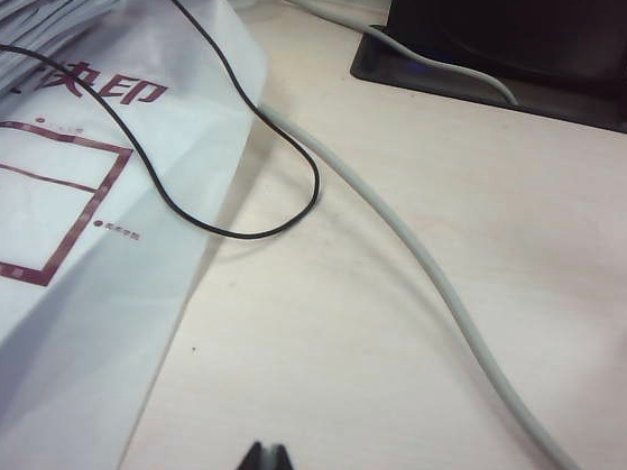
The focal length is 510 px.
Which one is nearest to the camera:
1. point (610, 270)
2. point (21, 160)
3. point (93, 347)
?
point (93, 347)

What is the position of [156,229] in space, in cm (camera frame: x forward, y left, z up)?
(25.4, 7.8, 0.3)

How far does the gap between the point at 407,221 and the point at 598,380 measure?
0.13 meters

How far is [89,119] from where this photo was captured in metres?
0.29

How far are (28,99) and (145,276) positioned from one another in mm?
139

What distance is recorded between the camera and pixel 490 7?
18.57 inches

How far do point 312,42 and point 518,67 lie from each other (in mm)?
192

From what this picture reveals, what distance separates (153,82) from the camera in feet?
1.08

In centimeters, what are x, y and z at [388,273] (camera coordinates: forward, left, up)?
(27.0, -4.0, -2.0)

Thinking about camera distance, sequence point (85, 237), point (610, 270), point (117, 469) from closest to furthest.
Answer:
point (117, 469) < point (85, 237) < point (610, 270)

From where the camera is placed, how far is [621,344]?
25.1 centimetres

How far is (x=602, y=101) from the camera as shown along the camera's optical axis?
0.46 metres

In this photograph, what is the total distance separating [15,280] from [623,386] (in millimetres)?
272

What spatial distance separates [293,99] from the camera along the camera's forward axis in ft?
1.28

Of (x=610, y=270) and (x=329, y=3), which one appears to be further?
(x=329, y=3)

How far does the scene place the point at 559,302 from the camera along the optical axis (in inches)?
10.53

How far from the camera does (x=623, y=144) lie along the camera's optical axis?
392 mm

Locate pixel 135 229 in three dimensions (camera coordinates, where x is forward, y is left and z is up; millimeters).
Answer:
(249, 87, 3)

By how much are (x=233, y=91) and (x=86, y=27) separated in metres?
0.11

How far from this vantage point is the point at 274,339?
0.23 meters

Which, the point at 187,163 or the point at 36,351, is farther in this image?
the point at 187,163

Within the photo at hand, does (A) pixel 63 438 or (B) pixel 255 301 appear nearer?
(A) pixel 63 438

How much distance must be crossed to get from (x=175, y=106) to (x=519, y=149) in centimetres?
24.1
